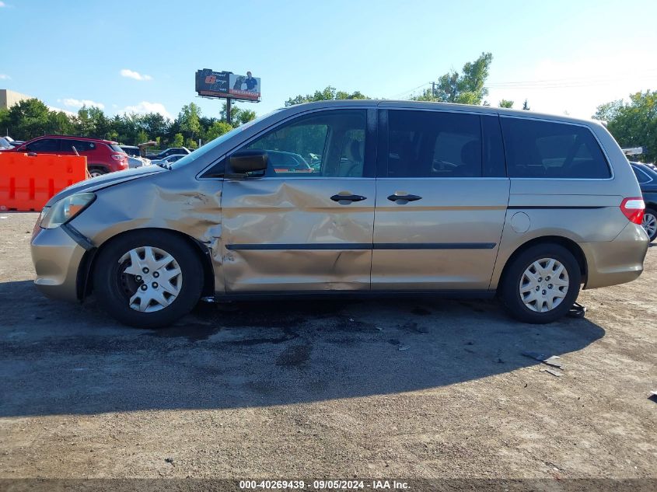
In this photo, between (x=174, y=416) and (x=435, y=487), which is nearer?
(x=435, y=487)

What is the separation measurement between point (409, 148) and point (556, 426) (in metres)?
2.51

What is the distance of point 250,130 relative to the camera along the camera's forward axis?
426 cm

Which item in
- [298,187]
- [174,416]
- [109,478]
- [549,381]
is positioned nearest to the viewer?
[109,478]

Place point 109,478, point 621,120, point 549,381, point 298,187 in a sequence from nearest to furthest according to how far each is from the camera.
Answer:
1. point 109,478
2. point 549,381
3. point 298,187
4. point 621,120

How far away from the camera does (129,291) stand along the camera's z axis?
163 inches

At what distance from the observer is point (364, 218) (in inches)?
167

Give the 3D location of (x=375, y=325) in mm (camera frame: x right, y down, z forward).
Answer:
(416, 708, 4469)

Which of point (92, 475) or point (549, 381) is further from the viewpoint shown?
point (549, 381)

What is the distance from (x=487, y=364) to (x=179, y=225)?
2647 millimetres

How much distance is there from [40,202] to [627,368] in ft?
41.2

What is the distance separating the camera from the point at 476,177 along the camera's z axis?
4.46 m

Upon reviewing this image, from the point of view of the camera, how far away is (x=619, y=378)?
365 cm

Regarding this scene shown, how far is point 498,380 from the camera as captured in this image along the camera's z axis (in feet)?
11.5

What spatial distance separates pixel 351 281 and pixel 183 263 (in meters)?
1.41

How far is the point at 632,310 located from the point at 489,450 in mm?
3750

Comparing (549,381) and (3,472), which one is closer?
(3,472)

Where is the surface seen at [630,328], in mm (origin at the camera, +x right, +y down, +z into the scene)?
(2904, 793, 4820)

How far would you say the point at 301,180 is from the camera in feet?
13.7

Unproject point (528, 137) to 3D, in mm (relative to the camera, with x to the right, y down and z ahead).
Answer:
(1864, -1016, 4672)

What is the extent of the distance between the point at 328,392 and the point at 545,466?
4.25 feet

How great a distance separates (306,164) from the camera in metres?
4.25

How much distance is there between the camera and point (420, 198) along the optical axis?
4301 millimetres
